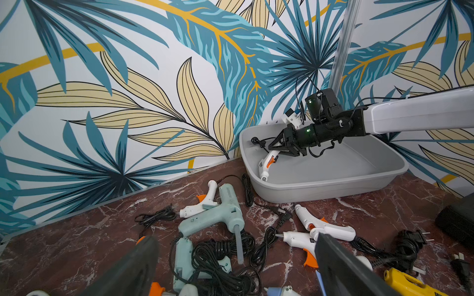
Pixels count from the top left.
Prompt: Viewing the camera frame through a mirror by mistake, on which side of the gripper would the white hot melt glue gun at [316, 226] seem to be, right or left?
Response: left

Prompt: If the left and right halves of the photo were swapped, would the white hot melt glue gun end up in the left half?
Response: yes

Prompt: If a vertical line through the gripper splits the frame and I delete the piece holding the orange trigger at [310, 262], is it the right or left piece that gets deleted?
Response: right

